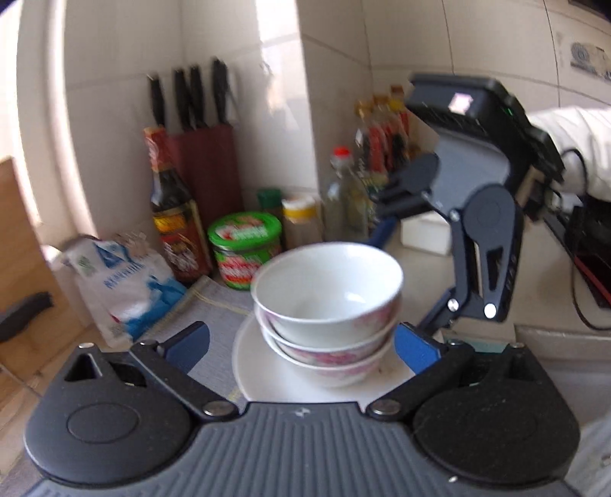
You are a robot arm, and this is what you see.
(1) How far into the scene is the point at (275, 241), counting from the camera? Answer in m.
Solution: 0.378 meters
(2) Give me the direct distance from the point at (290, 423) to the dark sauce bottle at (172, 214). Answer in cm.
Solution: 35.9 centimeters
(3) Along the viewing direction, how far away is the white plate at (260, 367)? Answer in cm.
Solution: 23.1 centimeters
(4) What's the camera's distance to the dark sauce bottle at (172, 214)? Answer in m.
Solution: 0.354 meters
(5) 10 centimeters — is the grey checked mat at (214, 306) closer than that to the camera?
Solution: no
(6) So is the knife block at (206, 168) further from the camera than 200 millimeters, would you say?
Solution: yes
